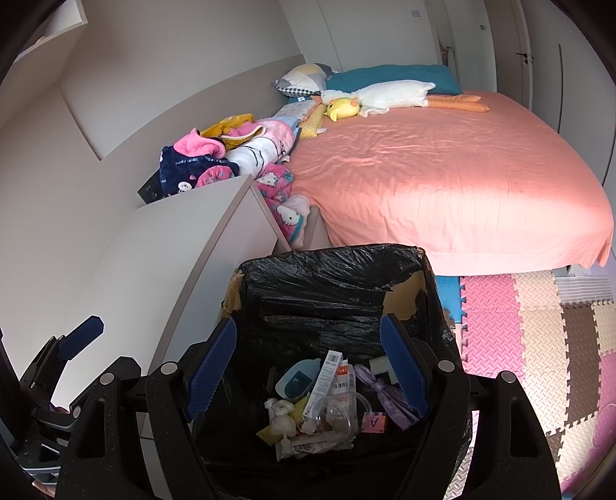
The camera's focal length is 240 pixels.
(1) Give me the depth of the knotted purple bag @ [379, 389]. A rough figure will do.
Solution: 14 inches
(2) What's the depth of the black bag @ [326, 277] in this frame? A rough figure will do.
Solution: 15 inches
(3) In this picture, how far from the camera is the trash @ [319, 407]? A rough figure will do.
Solution: 14 inches
(4) Of the two, the teal pillow @ [393, 76] and the bed @ [443, 180], which is closest to the camera?
Solution: the bed
(5) Estimate the camera's range to the surface at [489, 127]. A rough figure will do.
Solution: 32 inches
(6) depth from camera for the surface at [391, 212]
A rough figure will do.
Solution: 30 inches
